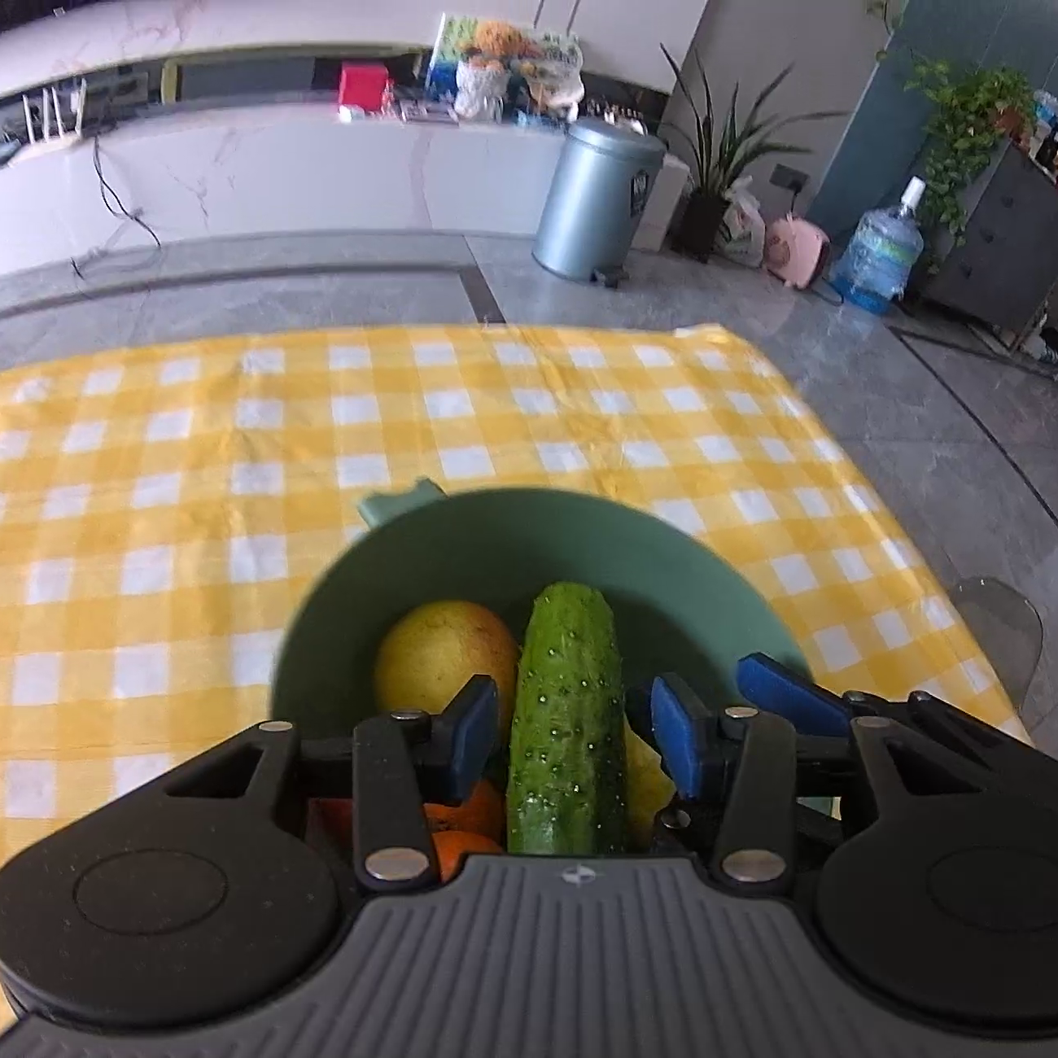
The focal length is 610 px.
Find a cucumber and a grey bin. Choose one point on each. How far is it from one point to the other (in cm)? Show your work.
Cucumber: pixel (567, 729), depth: about 18.7 cm
Grey bin: pixel (608, 167), depth: about 122.3 cm
Offset in the image plane: about 94.1 cm
Depth offset = 122.3 - 18.7 = 103.6 cm
Straight-line distance = sqrt(offset in the image plane^2 + depth offset^2) = sqrt(94.1^2 + 103.6^2) = 140.0 cm
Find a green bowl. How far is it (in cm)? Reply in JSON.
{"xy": [689, 615], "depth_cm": 26.6}
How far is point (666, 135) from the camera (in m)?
1.641
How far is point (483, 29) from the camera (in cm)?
117.0
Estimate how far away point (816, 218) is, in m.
2.065
